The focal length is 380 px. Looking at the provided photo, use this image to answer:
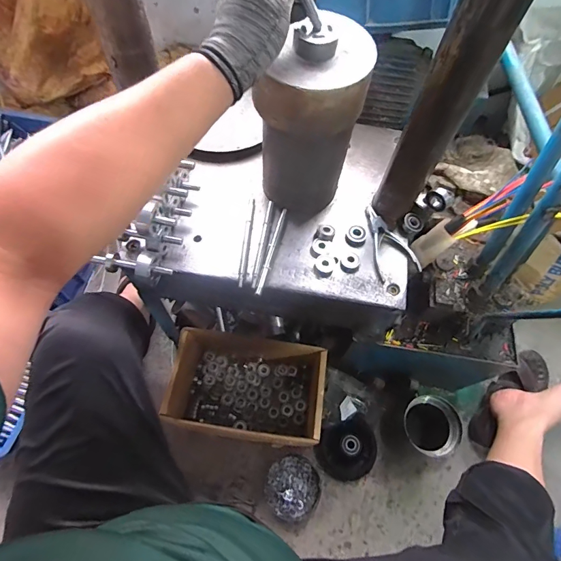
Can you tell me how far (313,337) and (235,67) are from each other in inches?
27.72

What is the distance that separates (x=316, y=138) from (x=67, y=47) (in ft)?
2.82

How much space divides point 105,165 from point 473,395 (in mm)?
1012

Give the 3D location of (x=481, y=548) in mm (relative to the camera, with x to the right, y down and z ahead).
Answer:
(294, 393, 557)

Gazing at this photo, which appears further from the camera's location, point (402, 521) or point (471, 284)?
point (402, 521)

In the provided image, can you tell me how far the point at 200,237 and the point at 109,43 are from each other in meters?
0.28

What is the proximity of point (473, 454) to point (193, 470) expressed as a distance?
2.223ft

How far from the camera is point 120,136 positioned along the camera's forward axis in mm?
304

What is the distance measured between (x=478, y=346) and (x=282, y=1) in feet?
2.30

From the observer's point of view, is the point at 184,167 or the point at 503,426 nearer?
the point at 184,167

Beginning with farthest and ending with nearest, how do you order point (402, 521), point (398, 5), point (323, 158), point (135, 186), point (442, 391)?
point (442, 391) > point (402, 521) > point (398, 5) > point (323, 158) > point (135, 186)

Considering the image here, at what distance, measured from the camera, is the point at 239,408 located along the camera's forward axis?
2.988 feet

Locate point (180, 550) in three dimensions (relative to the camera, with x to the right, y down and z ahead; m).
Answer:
(-0.095, 0.258, 0.362)

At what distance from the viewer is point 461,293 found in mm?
699

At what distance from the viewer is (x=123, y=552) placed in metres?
0.31

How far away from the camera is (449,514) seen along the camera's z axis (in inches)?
26.95

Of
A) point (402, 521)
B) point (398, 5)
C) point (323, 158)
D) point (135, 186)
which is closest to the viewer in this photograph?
point (135, 186)

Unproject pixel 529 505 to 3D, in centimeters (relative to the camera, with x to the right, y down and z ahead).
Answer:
(41.4, 37.4, 63.1)

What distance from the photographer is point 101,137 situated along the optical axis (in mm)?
295

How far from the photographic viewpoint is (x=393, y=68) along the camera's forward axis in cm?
83.3

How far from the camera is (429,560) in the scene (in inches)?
21.88

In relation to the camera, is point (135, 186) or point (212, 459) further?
point (212, 459)

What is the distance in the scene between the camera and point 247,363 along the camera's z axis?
957 mm
